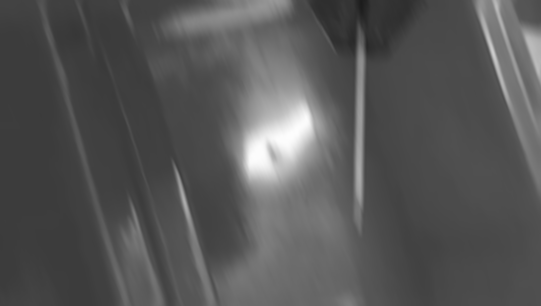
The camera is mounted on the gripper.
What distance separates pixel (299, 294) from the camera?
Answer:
23.1 cm
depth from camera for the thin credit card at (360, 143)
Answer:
23.8 cm
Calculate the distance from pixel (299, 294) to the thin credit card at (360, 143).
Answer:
6.2 cm
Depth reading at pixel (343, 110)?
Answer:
24.6 cm
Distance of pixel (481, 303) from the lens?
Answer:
18.9 cm
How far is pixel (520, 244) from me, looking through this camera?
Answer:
18.5 cm
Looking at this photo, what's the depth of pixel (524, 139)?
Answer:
17.8 cm
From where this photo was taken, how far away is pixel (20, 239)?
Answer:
20.7 cm
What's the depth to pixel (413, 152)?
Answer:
22.1 cm
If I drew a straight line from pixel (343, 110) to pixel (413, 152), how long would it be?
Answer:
3.8 cm
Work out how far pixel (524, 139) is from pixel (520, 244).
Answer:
3.4 cm
